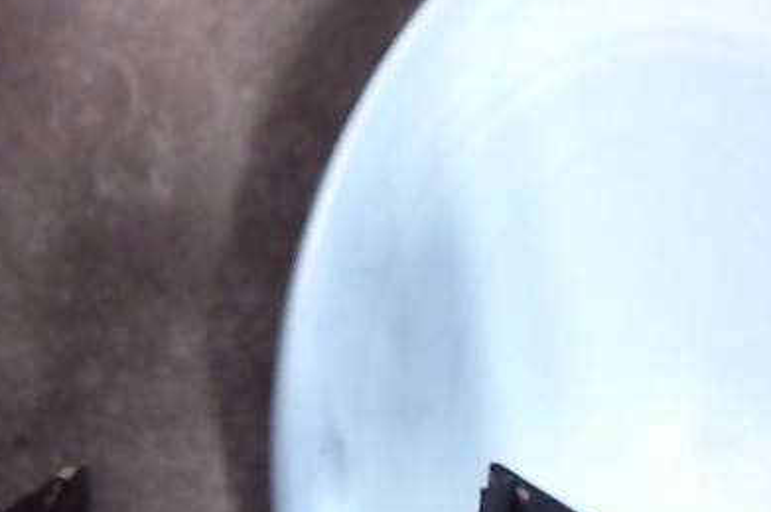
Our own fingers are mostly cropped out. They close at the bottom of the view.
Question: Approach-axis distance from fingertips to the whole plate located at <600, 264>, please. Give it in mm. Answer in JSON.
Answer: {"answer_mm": 50}

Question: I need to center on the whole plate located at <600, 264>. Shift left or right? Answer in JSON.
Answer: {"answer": "right"}

